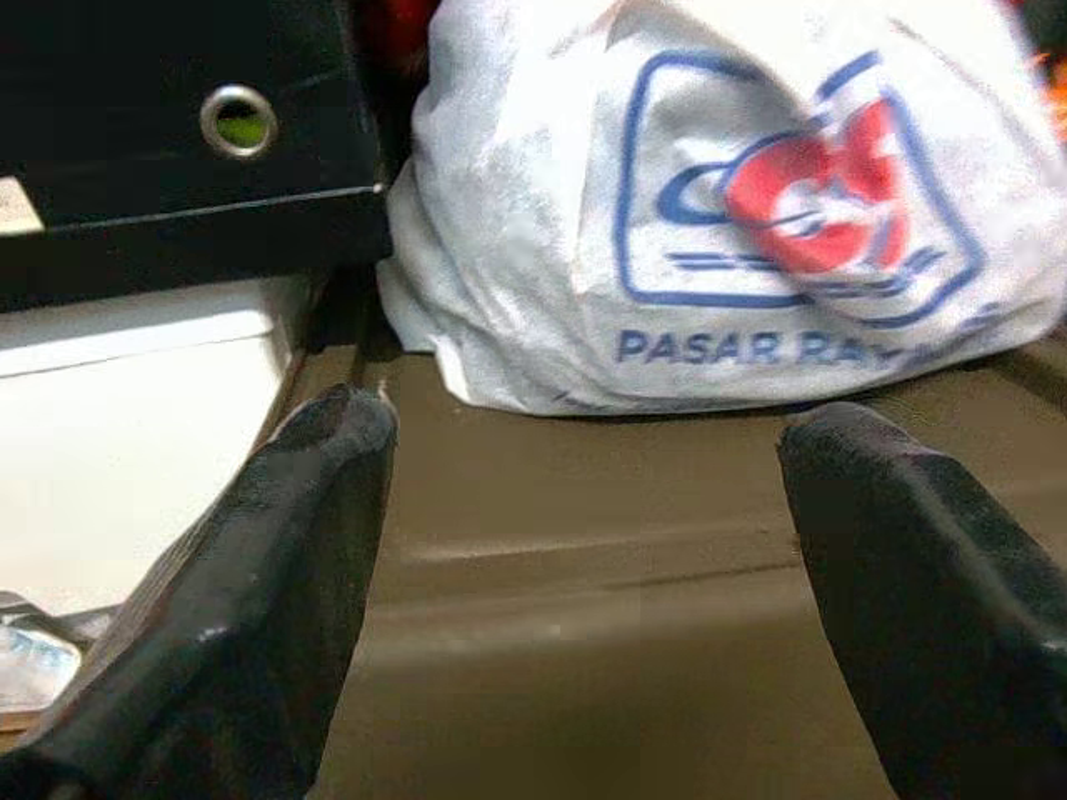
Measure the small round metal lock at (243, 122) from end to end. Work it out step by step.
True span ≈ 2.7 cm
Edge pixels: (200, 122), (277, 122)
Apparent span = 277 - 200 = 77 px
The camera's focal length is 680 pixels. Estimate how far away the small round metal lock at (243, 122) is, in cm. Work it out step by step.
Distance = focal length × true span / apparent span = 680 × 2.7 / 77 = 23.8 cm
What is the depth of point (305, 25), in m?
0.24
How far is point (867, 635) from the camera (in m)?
0.08
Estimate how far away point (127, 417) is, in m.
0.32
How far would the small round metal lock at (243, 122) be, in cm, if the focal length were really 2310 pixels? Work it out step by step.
Distance = focal length × true span / apparent span = 2310 × 2.7 / 77 = 81.0 cm
